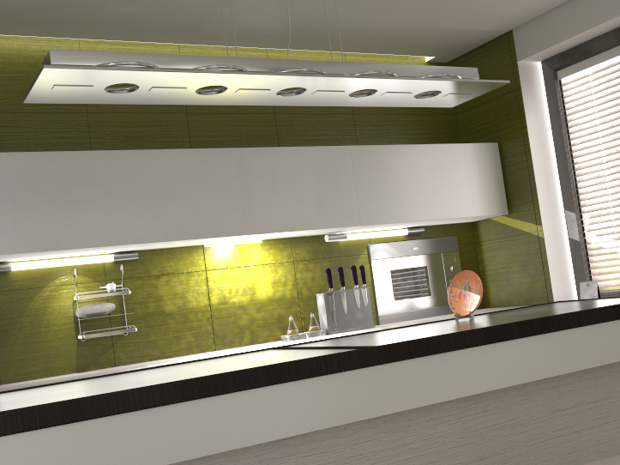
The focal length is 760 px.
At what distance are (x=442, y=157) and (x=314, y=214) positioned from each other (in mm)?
929

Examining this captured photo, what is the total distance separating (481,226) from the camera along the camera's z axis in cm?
477

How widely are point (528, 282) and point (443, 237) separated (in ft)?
2.50

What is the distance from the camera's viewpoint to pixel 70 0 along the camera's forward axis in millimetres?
3204

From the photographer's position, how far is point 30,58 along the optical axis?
360 centimetres

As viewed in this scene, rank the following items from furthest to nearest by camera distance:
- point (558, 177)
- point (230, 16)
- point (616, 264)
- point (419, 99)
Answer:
point (558, 177) → point (616, 264) → point (230, 16) → point (419, 99)

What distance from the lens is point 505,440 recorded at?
8.65 feet

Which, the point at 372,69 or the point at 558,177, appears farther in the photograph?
the point at 558,177

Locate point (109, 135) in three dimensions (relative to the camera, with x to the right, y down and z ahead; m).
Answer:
(-0.99, -0.48, 3.74)

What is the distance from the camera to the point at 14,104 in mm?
3536

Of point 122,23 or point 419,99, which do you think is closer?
point 419,99

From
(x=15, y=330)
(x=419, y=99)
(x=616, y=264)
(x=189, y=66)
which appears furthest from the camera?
(x=616, y=264)

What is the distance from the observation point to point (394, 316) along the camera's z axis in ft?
14.5

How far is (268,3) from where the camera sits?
11.6 feet

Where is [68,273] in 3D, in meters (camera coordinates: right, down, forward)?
(-1.14, 0.19, 3.55)

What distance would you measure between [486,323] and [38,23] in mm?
2344

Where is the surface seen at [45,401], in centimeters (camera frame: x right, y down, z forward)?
(-64, 41, 183)

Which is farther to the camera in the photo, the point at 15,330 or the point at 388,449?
the point at 15,330

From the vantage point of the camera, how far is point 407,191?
13.8 feet

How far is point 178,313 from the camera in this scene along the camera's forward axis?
3.79 meters

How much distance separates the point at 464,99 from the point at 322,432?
1.46 m

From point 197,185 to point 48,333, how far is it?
970 millimetres

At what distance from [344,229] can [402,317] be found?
2.35 ft
